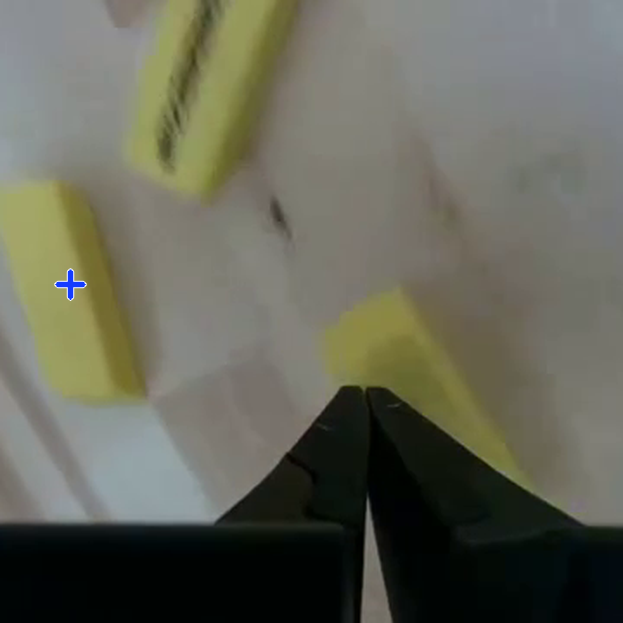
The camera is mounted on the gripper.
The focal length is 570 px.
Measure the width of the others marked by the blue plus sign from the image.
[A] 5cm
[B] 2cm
B
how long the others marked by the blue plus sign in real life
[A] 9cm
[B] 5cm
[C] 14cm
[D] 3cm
B
